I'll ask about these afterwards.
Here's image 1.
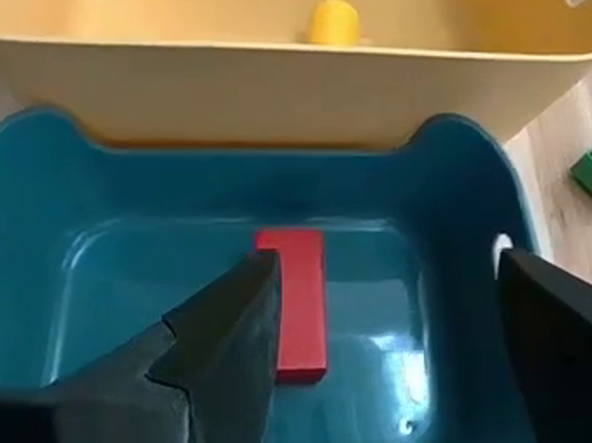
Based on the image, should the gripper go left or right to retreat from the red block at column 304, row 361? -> right
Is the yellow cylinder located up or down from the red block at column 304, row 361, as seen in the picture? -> up
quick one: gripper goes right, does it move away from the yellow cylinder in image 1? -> yes
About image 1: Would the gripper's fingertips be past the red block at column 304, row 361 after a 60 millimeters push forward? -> no
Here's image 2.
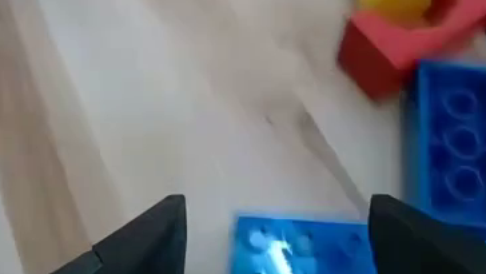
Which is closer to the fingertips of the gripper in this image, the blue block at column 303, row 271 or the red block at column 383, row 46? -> the blue block
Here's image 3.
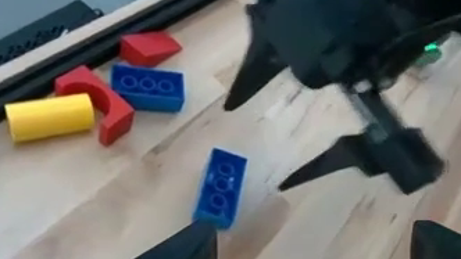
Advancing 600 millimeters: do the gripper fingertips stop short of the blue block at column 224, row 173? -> no
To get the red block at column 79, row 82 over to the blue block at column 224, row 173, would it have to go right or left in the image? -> right
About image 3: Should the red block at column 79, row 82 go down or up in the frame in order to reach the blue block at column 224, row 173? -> down
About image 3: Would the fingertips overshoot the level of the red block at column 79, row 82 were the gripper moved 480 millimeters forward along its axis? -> yes
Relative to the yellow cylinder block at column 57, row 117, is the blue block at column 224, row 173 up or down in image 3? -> down
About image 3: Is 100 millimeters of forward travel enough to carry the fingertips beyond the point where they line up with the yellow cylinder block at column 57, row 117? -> no
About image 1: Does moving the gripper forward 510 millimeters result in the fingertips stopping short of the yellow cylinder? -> no
